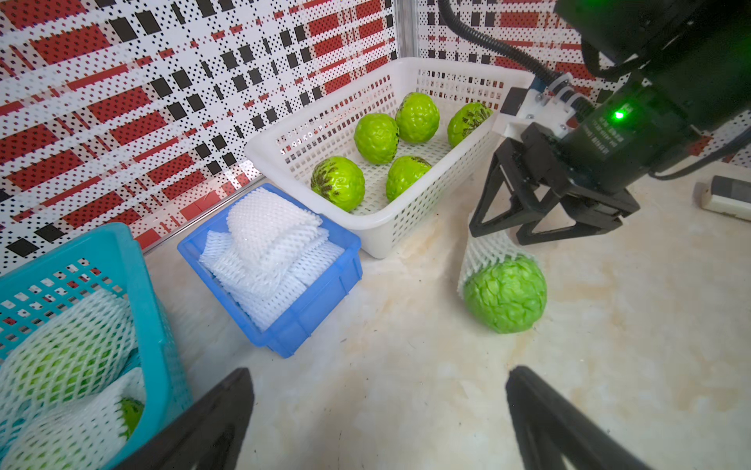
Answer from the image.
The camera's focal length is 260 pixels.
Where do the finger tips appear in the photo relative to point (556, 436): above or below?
above
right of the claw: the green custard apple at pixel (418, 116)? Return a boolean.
true
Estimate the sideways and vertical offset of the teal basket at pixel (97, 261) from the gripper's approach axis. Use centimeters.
30.5 left; 6.7 down
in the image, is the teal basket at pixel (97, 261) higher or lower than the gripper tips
higher
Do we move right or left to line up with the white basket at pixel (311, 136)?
left
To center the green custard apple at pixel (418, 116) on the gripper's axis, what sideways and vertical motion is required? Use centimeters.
6.4 right; 5.1 up
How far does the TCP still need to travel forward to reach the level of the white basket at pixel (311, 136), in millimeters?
374
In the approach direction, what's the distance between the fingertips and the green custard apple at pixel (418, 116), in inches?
15.8
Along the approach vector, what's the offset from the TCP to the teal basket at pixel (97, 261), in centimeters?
17.8
